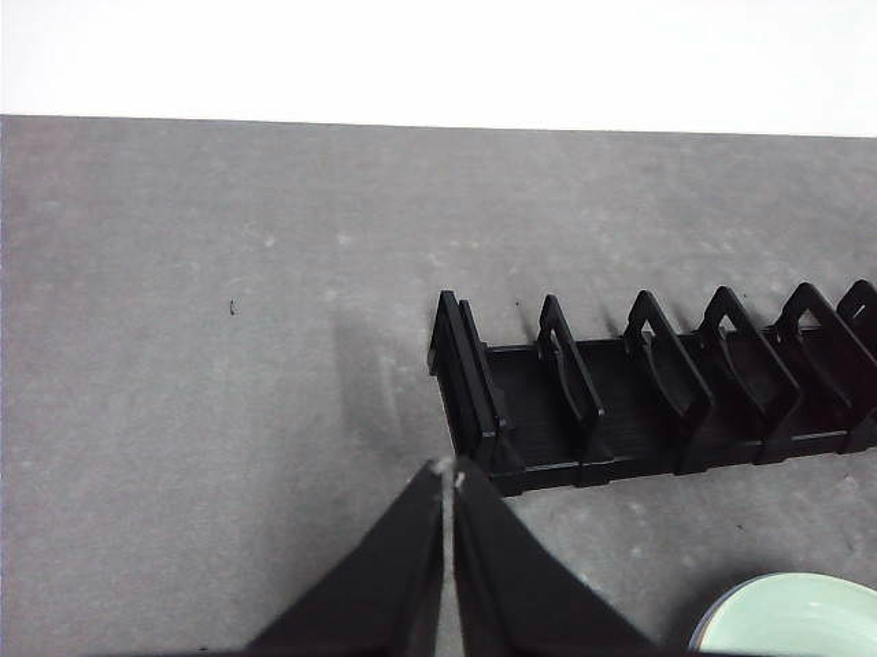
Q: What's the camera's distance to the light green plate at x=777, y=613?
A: around 37.2 centimetres
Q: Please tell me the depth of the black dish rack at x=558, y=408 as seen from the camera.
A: around 46.4 centimetres
